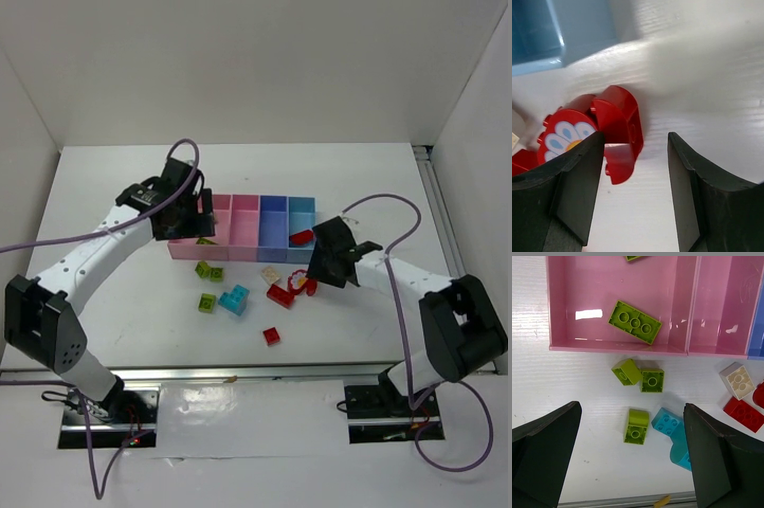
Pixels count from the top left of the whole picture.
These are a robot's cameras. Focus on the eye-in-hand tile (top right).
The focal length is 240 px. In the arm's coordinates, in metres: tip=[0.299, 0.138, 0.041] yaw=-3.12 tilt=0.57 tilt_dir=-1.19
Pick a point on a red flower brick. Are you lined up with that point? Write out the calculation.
Red flower brick: pixel (569, 135)
Where the gripper would land: (635, 136)
Error right in the picture ≈ -0.043 m
Error up in the picture ≈ -0.001 m
Picture right, in the arm's axes = (cos(yaw), sin(yaw)) = (cos(-3.12), sin(-3.12)) = (-1.000, -0.022)
Picture up, in the arm's axes = (-sin(yaw), cos(yaw)) = (0.022, -1.000)
Move = error right × picture right + error up × picture up = -0.043 × (-1.000, -0.022) + (-0.001) × (0.022, -1.000) = (0.043, 0.002) m
Target = tip + move = (0.299, 0.138) + (0.043, 0.002) = (0.342, 0.140) m
Length of the move = √(0.043² + 0.002²) = 0.043 m
Lined up (within 0.02 m)? 0.043 ≥ 0.02, so no
